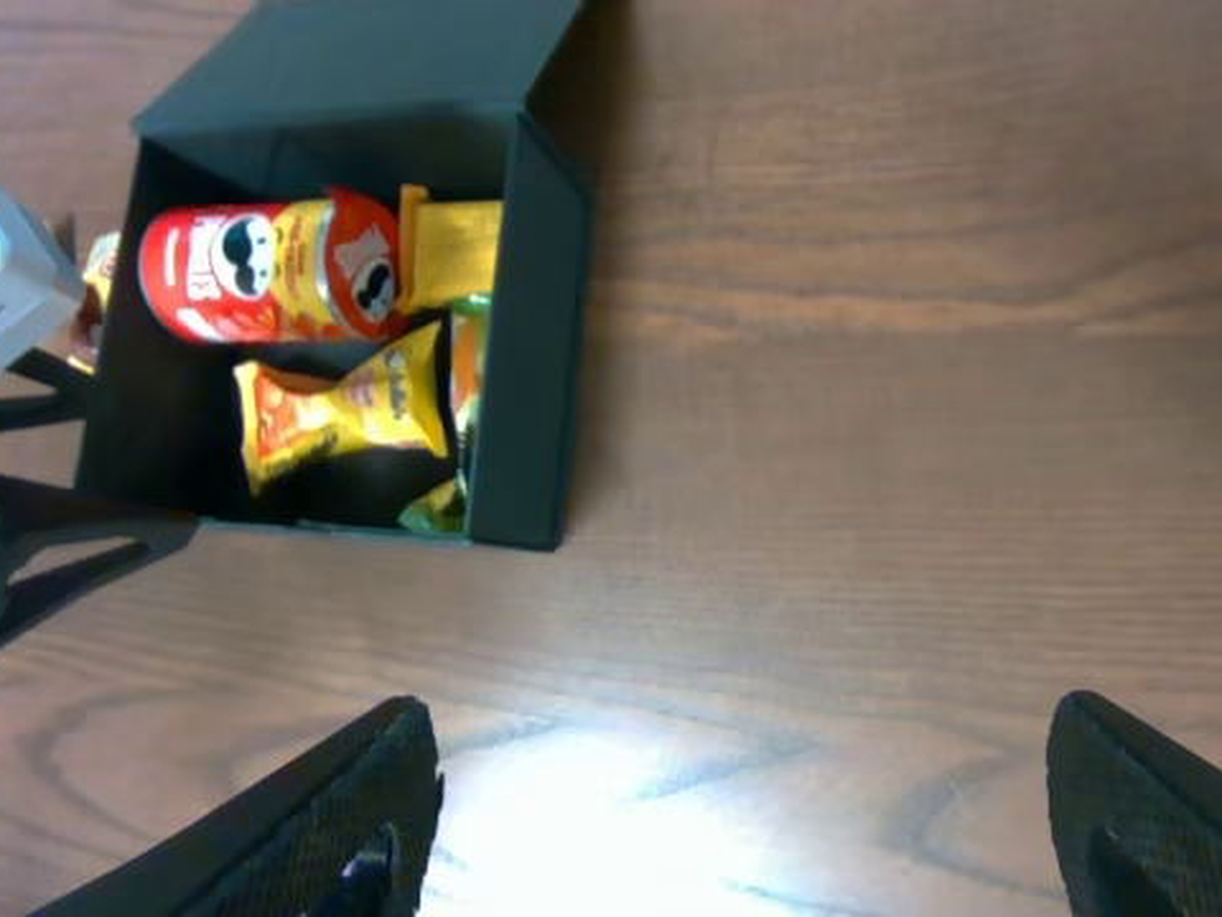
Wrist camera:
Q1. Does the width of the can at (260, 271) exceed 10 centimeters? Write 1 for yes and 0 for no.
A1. 0

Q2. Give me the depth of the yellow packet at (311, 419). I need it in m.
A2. 0.381 meters

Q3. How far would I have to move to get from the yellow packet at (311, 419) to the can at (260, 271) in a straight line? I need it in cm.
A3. 6.9 centimeters

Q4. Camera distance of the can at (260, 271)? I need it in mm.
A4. 366 millimeters

